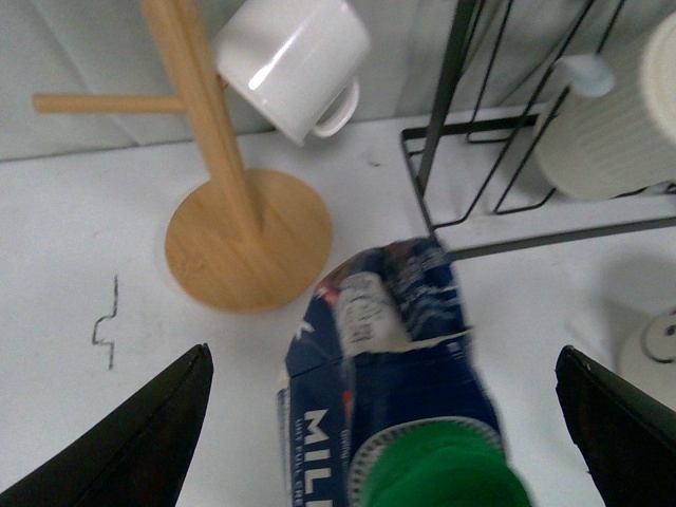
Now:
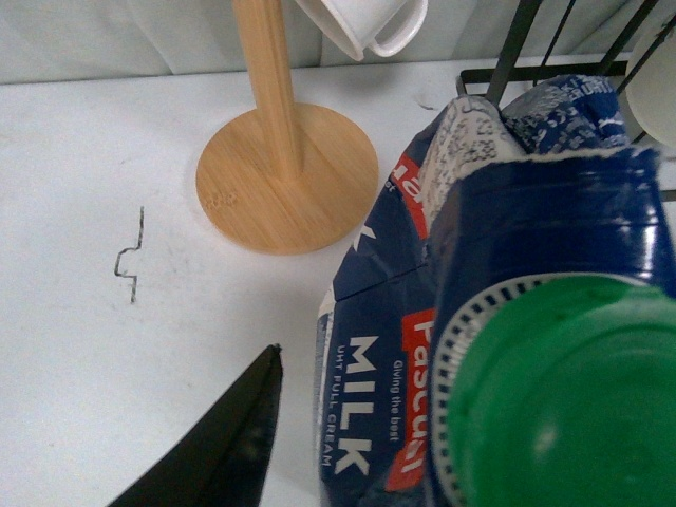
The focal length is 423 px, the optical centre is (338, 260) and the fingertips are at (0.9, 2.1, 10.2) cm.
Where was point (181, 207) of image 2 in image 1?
[152, 274]
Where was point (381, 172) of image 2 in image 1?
[336, 230]
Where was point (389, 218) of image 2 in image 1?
[320, 317]
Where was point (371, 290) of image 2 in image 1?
[316, 370]
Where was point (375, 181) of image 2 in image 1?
[329, 239]
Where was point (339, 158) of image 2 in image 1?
[295, 220]
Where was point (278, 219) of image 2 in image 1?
[242, 280]
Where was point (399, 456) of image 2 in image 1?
out of view
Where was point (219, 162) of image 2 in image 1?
[185, 230]
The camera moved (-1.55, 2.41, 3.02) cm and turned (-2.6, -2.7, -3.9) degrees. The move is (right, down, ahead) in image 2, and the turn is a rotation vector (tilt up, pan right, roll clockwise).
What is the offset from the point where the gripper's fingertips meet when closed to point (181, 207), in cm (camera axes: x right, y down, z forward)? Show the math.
In image 1: (152, 274)
Lens distortion: small
With the camera's turn undone = (152, 274) rotated by (2.6, 2.7, 3.9) degrees = (175, 243)
Parallax in y = 243 - 207 = 36 px
Pixels from centre = 243 - 260 = -17 px
Depth = (focal length × move down - pixels from centre × move ahead) / parallax = (423 × 2.41 - (-17) × 3.02) / 36 = (1019.43 - (-51.34)) / 36 = 1070.77 / 36 = 29.7 cm
Right of the camera = (x - centre x) × depth / focal length = (181 - 338) × 29.7 / 423 = -11.0 cm
Down from the camera = (y - centre y) × depth / focal length = (207 - 260) × 29.7 / 423 = -3.7 cm
Offset = (right, down, depth) - fingertips = (-11.0, -3.7, 29.7) - (0.9, 2.1, 10.2) = (-11.9, -5.8, 19.5) cm
Would closing now pinch that exact spot? no
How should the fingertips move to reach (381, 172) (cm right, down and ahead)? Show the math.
In image 1: (336, 230)
Lens distortion: small
With the camera's turn undone = (336, 230) rotated by (2.6, 2.7, 3.9) degrees = (359, 211)
Parallax in y = 211 - 172 = 39 px
Pixels from centre = 211 - 260 = -49 px
Depth = (focal length × move down - pixels from centre × move ahead) / parallax = (423 × 2.41 - (-49) × 3.02) / 39 = (1019.43 - (-147.98)) / 39 = 1167.41 / 39 = 29.9 cm
Right of the camera = (x - centre x) × depth / focal length = (381 - 338) × 29.9 / 423 = 3.0 cm
Down from the camera = (y - centre y) × depth / focal length = (172 - 260) × 29.9 / 423 = -6.2 cm
Offset = (right, down, depth) - fingertips = (3.0, -6.2, 29.9) - (0.9, 2.1, 10.2) = (2.1, -8.3, 19.7) cm
Would closing now pinch that exact spot? no
